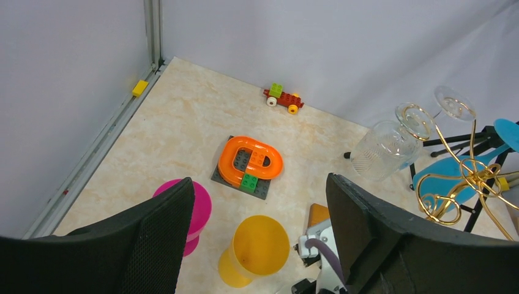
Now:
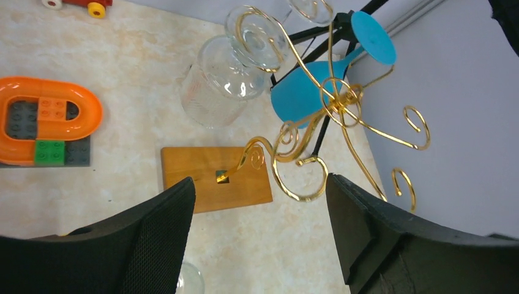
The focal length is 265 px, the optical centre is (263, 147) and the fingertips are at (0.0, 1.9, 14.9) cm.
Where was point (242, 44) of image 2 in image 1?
[405, 121]
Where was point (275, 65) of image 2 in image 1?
[425, 135]
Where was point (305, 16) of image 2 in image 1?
[452, 114]
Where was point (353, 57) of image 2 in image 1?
[496, 153]
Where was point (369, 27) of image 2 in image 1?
[514, 132]
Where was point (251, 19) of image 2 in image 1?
[412, 110]
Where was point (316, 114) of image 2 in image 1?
[455, 187]
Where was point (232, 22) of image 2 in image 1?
[400, 109]
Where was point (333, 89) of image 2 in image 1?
[473, 167]
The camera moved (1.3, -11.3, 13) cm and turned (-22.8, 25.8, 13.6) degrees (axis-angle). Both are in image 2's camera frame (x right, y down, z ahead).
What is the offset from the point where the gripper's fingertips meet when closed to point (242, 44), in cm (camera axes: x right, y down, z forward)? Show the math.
In image 1: (405, 121)
Lens distortion: small
Corrected for the turn = (405, 121) rotated by (22.8, -25.8, -13.6) degrees = (260, -7)
Disparity in y = -7 - 44 = -51 px
Pixels from centre = -7 - 147 = -154 px
Depth = (focal length * move down - pixels from centre * move ahead) / disparity = (265 * (-11.3) - (-154) * 13) / (-51) = (-2994.5 - (-2002)) / (-51) = -992.5 / (-51) = 19.5 cm
Right of the camera = (x - centre x) * depth / focal length = (242 - 263) * 19.5 / 265 = -1.5 cm
Down from the camera = (y - centre y) * depth / focal length = (44 - 147) * 19.5 / 265 = -7.6 cm
Offset = (right, down, depth) - fingertips = (-1.5, -7.6, 19.5) - (0.0, 1.9, 14.9) = (-1.5, -9.5, 4.6) cm
Between the fingers? no
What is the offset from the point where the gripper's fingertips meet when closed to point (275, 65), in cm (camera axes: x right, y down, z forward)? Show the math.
In image 1: (425, 135)
Lens distortion: small
Corrected for the turn = (425, 135) rotated by (22.8, -25.8, -13.6) degrees = (279, 7)
Disparity in y = 7 - 65 = -58 px
Pixels from centre = 7 - 147 = -140 px
Depth = (focal length * move down - pixels from centre * move ahead) / disparity = (265 * (-11.3) - (-140) * 13) / (-58) = (-2994.5 - (-1820)) / (-58) = -1174.5 / (-58) = 20.2 cm
Right of the camera = (x - centre x) * depth / focal length = (275 - 263) * 20.2 / 265 = 0.9 cm
Down from the camera = (y - centre y) * depth / focal length = (65 - 147) * 20.2 / 265 = -6.3 cm
Offset = (right, down, depth) - fingertips = (0.9, -6.3, 20.2) - (0.0, 1.9, 14.9) = (0.9, -8.2, 5.3) cm
Between the fingers? no
